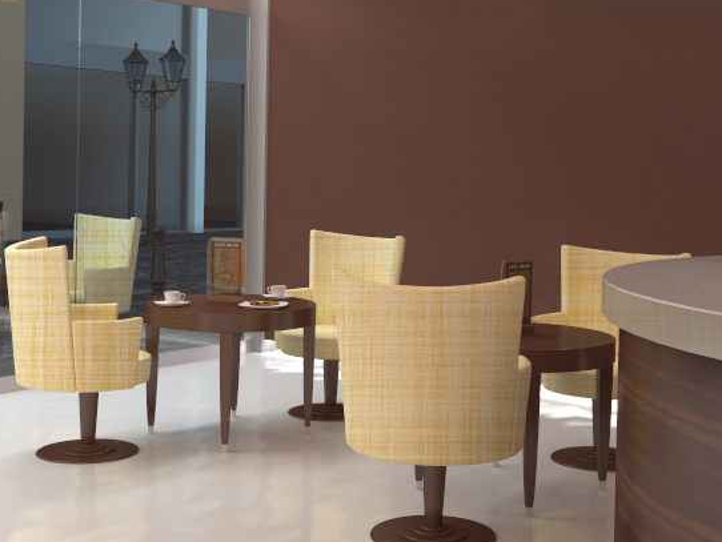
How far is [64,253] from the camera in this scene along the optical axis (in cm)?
533

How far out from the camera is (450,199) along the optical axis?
25.5 feet

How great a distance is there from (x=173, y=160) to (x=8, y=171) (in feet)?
4.37

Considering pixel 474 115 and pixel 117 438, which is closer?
pixel 117 438

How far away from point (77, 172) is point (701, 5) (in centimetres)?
394

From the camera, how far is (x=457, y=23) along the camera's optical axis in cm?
766

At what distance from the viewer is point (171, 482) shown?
527 centimetres

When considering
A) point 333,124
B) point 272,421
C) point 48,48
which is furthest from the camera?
point 333,124

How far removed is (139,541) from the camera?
14.6 ft

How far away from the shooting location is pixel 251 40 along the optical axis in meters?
8.66

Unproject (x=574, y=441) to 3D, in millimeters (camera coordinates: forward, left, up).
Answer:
(6145, -1107, -878)

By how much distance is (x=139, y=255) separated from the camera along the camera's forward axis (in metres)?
7.99

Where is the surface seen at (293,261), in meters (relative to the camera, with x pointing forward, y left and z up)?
(8.68, 0.49, 0.07)

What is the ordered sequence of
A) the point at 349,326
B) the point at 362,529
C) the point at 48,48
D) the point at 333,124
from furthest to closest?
the point at 333,124 → the point at 48,48 → the point at 362,529 → the point at 349,326

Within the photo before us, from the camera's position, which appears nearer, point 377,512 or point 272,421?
point 377,512

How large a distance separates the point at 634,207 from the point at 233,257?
7.77 feet

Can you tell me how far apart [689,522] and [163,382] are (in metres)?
5.33

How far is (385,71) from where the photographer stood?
8062 mm

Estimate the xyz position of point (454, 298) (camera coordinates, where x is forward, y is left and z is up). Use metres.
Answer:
(4.09, -0.33, -0.10)

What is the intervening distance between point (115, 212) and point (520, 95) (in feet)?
9.00

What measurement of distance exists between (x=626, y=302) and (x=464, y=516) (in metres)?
2.13

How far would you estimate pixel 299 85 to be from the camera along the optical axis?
855 cm

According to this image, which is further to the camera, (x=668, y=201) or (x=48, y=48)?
(x=48, y=48)
